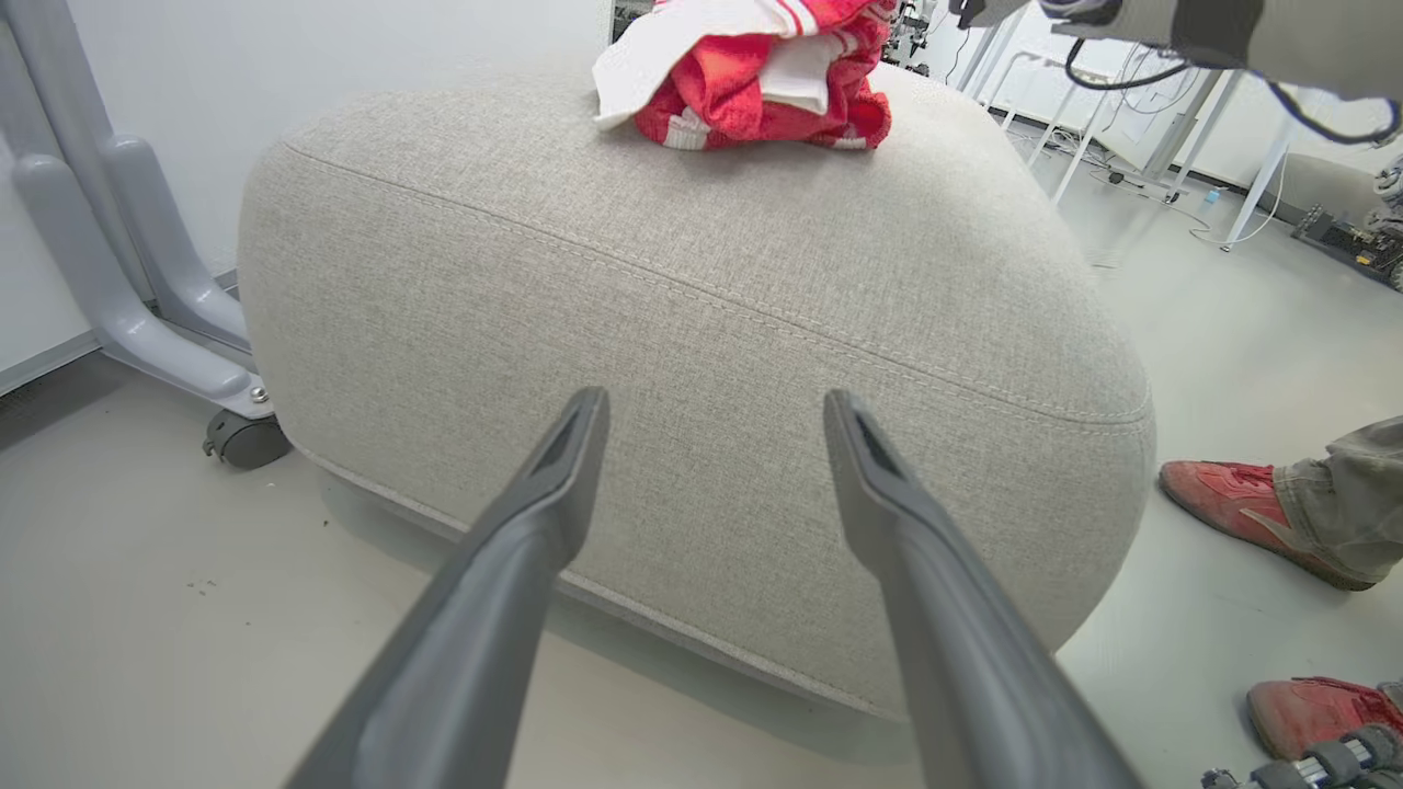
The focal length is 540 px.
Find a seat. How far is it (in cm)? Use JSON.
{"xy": [679, 329], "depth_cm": 24.3}
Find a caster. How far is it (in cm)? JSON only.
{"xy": [250, 442], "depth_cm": 46.2}
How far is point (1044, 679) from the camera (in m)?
0.054
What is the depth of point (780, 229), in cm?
26.6
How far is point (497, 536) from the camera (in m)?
0.070
